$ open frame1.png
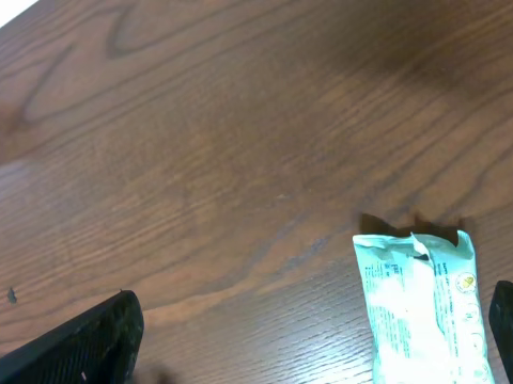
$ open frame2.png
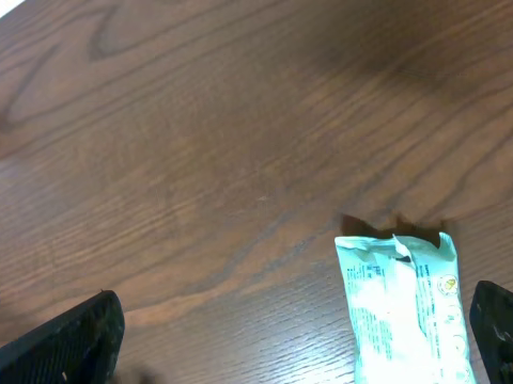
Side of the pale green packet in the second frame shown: right.
